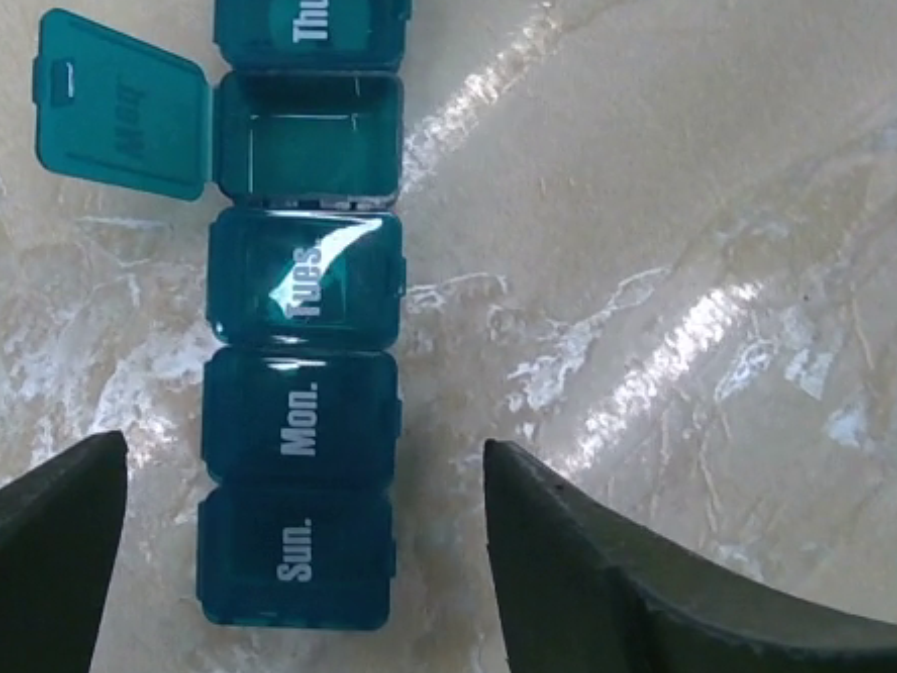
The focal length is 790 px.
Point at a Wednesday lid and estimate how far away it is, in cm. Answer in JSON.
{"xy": [122, 104], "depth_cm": 14.4}
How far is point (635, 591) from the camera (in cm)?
8.0
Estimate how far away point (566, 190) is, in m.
0.18
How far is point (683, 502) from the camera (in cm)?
18.0
